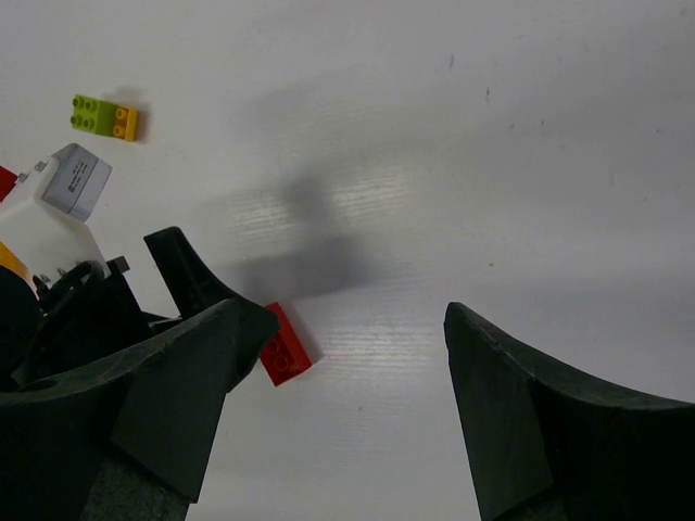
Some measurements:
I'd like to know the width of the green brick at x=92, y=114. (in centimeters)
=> Something like 3.6 cm.
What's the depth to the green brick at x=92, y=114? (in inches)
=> That's 15.2 in.
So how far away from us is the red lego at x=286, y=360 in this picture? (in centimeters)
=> 35.8 cm from the camera.
